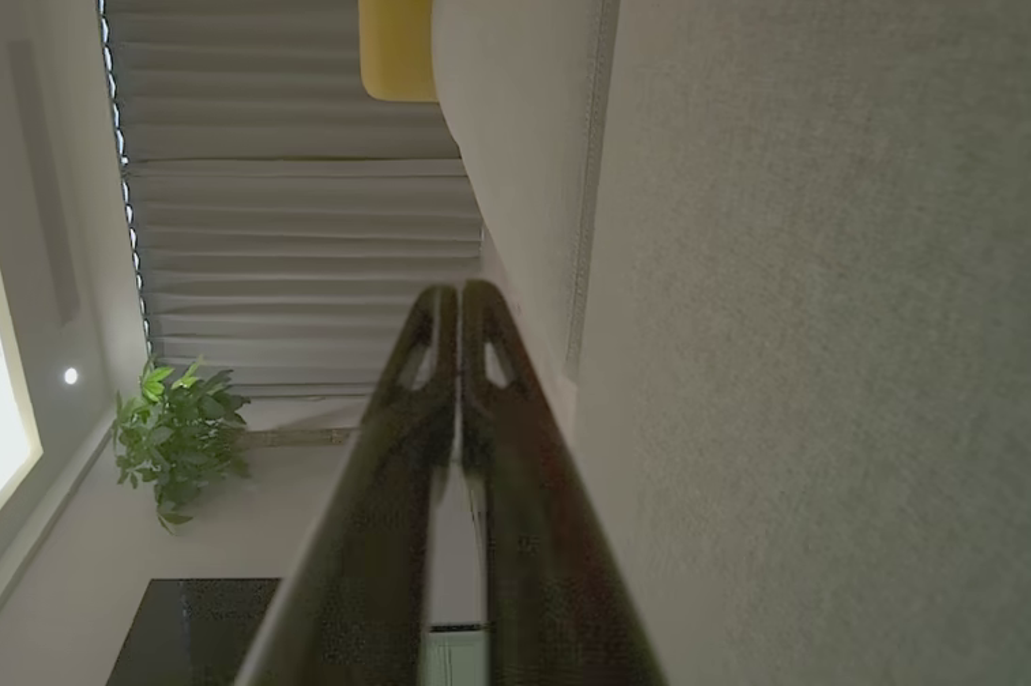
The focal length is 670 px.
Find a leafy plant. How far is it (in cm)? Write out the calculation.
Position in the image: (176, 425)
Opposite edges: (120, 478), (236, 394)
Span in pixels = √((236 − 120)² + (478 − 394)²) = 143 px
True span ≈ 70.9 cm
Distance = focal length × true span ÷ span in pixels = 670 × 70.9 ÷ 143 = 332.2 cm
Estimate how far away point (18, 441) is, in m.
3.256
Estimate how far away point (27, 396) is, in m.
3.219
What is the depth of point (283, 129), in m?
3.632
